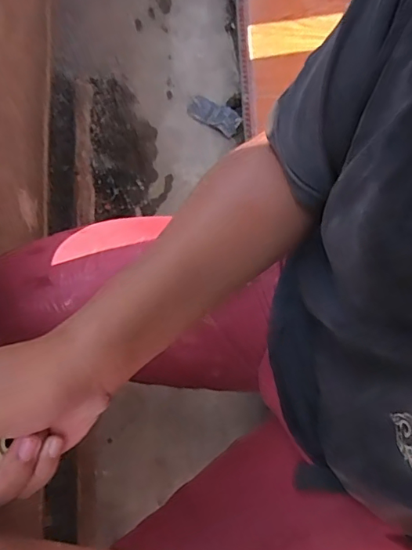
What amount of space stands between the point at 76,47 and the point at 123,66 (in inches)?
3.78

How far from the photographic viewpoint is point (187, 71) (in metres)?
1.100

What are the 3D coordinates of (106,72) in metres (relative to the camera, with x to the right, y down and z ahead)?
(-0.196, -0.408, 1.110)

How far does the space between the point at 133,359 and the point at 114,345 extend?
25 millimetres

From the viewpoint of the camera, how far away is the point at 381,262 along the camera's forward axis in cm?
27.8

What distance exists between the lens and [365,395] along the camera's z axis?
1.048 feet

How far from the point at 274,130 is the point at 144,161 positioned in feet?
2.202

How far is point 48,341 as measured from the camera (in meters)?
0.299

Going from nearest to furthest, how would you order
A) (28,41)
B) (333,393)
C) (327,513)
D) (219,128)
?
(333,393)
(327,513)
(28,41)
(219,128)

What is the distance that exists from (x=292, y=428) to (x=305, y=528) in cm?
9.9

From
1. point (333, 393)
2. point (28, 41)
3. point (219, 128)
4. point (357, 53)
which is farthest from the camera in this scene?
point (219, 128)

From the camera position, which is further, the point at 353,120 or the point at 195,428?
the point at 195,428

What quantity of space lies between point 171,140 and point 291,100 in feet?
2.283

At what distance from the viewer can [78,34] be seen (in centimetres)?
110.2

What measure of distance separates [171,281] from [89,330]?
0.072 metres

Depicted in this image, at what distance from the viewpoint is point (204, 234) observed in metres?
0.383

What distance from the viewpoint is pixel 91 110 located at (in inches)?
42.89

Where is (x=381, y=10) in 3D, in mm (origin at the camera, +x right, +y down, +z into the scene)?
(93, -137, 272)

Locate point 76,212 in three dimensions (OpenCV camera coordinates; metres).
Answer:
(-0.241, -0.112, 1.011)

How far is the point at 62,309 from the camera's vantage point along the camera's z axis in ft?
1.836

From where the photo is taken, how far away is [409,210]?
0.819ft

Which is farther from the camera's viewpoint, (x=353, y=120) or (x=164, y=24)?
(x=164, y=24)
